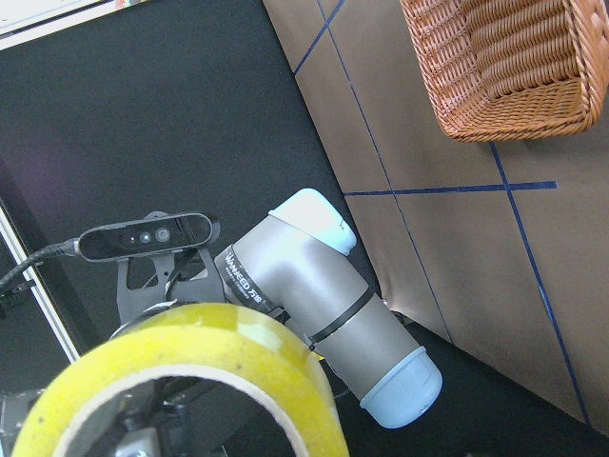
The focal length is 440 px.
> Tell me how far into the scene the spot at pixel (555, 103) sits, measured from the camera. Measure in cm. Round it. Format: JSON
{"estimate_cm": 44}
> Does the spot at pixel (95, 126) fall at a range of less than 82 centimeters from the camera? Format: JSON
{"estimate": false}
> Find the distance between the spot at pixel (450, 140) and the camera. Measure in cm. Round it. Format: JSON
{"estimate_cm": 71}
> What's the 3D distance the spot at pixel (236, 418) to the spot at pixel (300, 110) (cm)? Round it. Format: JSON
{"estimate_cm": 131}
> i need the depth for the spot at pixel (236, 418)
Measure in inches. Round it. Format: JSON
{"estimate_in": 7}
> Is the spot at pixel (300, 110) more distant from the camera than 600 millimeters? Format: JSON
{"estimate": true}
